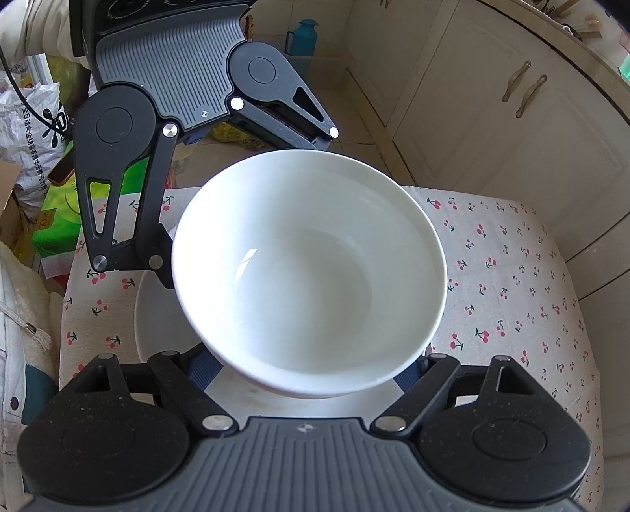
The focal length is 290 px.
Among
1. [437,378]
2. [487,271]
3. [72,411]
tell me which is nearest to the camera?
[72,411]

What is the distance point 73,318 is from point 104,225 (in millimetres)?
134

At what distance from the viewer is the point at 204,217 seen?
0.110 metres

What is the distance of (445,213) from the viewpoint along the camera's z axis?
0.297m

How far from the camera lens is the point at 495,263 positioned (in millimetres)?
277

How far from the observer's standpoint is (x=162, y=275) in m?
0.129

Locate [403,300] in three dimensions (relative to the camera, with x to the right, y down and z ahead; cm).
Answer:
(4.1, 1.3, 11.7)

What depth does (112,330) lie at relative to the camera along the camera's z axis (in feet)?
0.601

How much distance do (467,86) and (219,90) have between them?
83.0 cm

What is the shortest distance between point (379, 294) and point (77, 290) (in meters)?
0.230

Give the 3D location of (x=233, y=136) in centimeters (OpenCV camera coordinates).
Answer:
(-27.0, -50.1, 100.2)

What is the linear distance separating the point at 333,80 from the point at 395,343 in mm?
1612

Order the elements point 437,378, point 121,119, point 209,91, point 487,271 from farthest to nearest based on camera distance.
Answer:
point 487,271
point 209,91
point 121,119
point 437,378

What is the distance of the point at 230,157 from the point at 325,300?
40.82 inches

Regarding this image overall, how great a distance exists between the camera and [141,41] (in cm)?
9.2

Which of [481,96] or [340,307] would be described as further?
[481,96]

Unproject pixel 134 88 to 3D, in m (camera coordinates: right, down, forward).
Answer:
(-0.079, -0.084, 0.100)

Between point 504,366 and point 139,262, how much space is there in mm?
153

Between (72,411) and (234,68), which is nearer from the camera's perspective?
(72,411)

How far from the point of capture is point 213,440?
0.049 meters

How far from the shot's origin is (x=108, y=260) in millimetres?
111

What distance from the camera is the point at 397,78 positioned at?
93.5 centimetres

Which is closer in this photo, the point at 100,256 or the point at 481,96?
the point at 100,256
